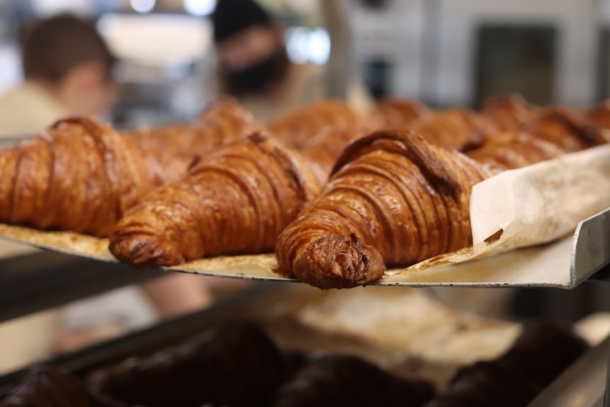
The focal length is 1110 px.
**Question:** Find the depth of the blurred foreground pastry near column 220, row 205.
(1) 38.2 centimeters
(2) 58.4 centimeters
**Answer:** 2

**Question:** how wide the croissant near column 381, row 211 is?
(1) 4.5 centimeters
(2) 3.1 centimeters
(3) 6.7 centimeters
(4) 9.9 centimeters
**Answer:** 3

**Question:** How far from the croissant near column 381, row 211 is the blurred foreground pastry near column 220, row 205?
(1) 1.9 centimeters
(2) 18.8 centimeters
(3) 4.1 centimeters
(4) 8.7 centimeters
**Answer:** 4

